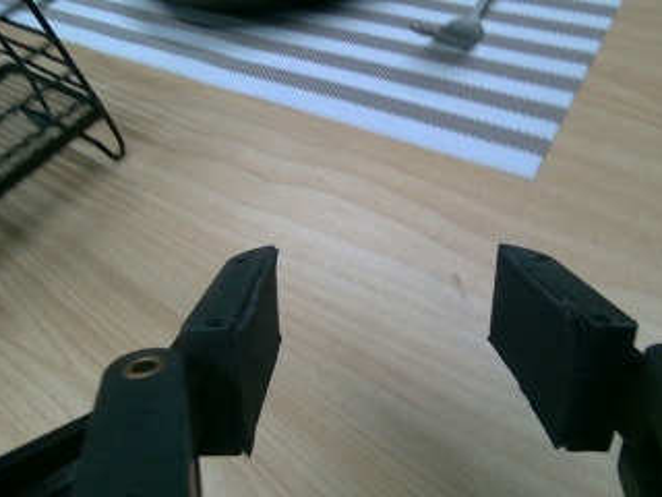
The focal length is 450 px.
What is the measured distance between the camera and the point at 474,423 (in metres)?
0.14

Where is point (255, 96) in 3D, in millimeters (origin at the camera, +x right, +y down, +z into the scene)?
(-40, -81, 240)

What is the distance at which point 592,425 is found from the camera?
0.07 m

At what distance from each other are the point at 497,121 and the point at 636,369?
15.8 cm

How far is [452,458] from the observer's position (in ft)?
0.43

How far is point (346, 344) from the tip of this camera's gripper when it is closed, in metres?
0.05

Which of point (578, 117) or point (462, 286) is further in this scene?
point (578, 117)

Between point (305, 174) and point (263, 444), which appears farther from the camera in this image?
point (305, 174)

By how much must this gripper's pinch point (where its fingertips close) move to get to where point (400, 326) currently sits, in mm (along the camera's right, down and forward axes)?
(11, 21, 46)

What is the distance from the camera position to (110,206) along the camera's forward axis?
211 millimetres

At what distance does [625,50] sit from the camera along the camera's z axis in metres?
0.22

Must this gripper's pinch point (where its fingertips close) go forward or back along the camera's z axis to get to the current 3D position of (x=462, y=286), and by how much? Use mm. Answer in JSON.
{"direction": "forward", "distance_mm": 51}

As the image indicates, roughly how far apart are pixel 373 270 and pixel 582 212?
8.5cm

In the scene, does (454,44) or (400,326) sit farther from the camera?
(454,44)

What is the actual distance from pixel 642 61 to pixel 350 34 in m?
0.15

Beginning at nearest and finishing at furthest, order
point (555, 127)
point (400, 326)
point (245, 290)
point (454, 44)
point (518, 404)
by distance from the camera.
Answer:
point (245, 290) < point (518, 404) < point (400, 326) < point (555, 127) < point (454, 44)

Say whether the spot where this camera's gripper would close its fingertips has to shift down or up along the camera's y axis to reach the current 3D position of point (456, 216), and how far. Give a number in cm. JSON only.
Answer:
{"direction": "up", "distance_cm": 1.9}

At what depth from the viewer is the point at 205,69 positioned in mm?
260

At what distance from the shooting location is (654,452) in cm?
6.1

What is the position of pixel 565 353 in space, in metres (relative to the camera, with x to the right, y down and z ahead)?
(0.038, 0.017, 0.071)

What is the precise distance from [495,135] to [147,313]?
165mm

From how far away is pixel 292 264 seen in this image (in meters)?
0.18

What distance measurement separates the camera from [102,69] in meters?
0.28

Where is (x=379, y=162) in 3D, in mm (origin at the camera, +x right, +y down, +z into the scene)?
(22, -38, 201)

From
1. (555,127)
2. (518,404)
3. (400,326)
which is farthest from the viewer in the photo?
(555,127)

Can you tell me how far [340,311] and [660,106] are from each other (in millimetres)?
171

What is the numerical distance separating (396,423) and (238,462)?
0.167 feet
